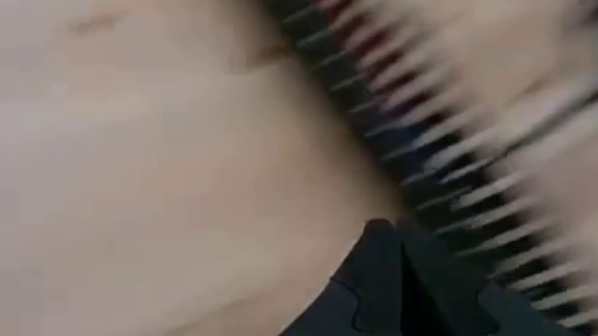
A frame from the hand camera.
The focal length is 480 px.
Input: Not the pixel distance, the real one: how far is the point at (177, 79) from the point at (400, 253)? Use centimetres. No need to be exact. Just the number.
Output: 18
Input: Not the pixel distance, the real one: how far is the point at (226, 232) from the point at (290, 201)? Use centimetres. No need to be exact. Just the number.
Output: 4
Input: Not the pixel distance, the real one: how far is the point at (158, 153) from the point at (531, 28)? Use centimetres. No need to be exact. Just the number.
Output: 37
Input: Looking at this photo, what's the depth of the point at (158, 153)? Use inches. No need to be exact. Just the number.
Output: 9
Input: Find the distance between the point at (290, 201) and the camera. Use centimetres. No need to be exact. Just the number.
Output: 24
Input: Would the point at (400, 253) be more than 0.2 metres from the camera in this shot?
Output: No
